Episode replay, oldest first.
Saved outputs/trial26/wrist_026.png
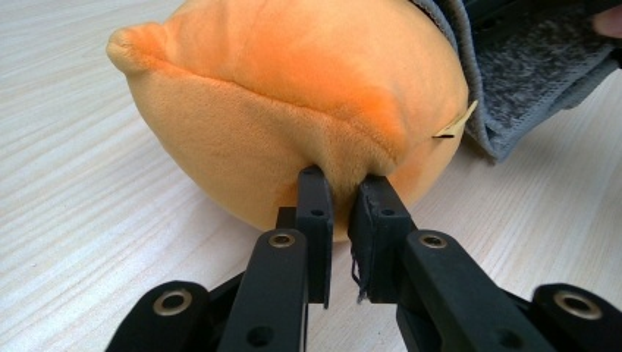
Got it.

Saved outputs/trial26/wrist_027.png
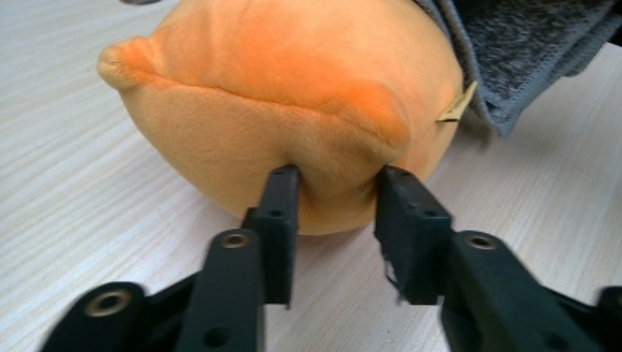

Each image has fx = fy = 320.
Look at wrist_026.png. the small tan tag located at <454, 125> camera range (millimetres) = 122
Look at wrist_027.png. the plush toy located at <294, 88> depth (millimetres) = 108
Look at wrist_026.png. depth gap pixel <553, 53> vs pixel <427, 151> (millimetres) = 32
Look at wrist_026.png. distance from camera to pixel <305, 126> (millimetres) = 93
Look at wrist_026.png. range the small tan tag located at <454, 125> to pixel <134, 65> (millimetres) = 112
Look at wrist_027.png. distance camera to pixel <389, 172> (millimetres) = 95
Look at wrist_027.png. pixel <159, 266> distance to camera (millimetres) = 150
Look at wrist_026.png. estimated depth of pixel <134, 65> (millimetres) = 95
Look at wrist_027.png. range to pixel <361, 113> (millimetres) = 89
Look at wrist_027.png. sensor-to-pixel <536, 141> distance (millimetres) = 209
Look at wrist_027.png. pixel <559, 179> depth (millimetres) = 190
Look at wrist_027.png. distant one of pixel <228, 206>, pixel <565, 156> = pixel <565, 156>
